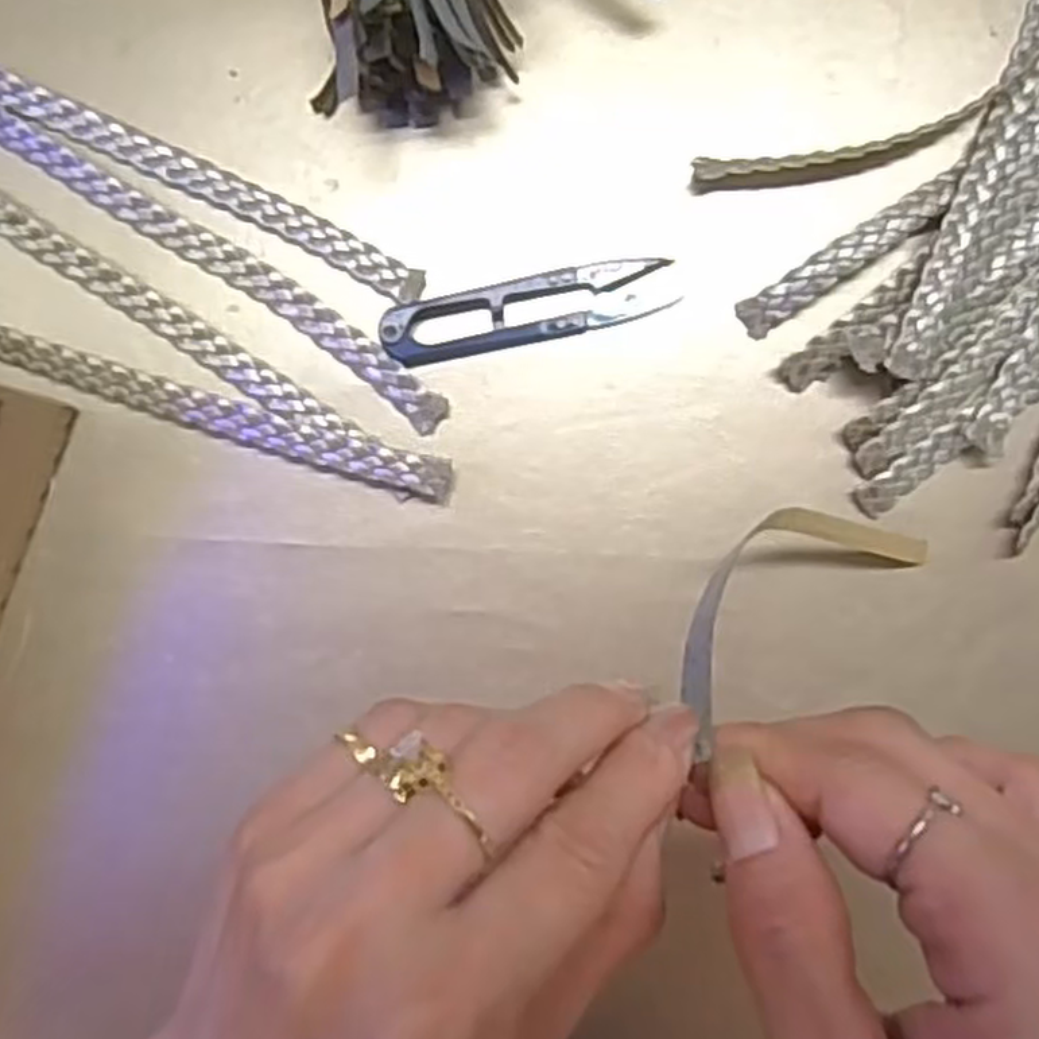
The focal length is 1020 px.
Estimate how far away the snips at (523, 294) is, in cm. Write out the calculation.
Endpoints: (378, 334), (670, 267)
Physical size: about 10.3 cm
Apparent size = sqrt((670 - 378)^2 + (334 - 267)^2) = 300 px
Distance from the camera = focal length * physical size / apparent size = 1020 * 10.3 / 300 = 35.0 cm
